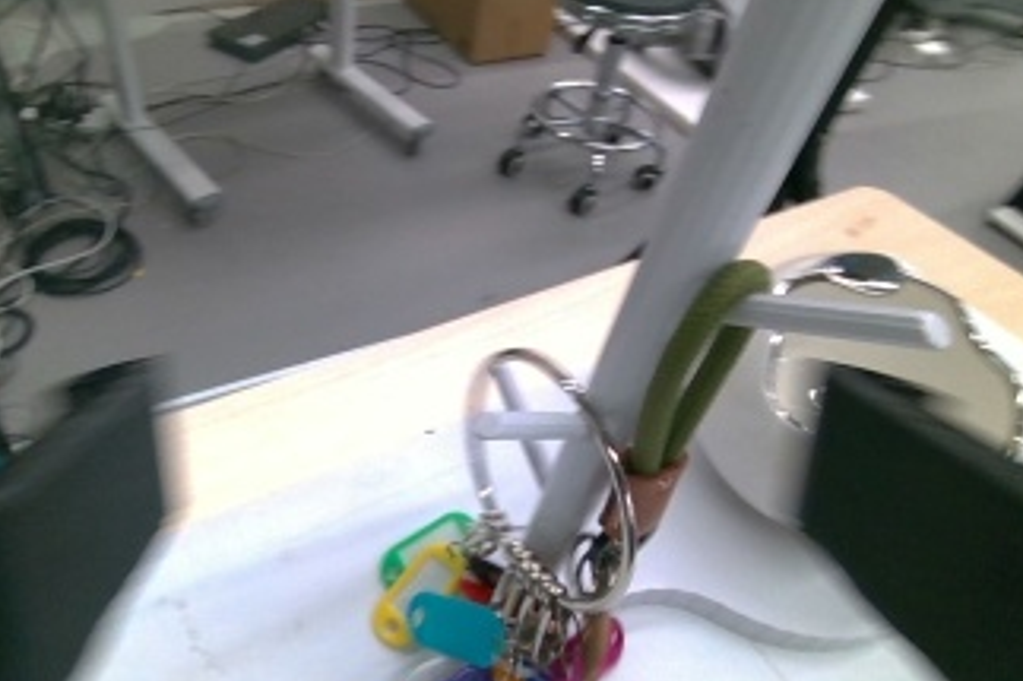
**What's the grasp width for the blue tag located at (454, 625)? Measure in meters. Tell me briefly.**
I'd estimate 0.022 m.

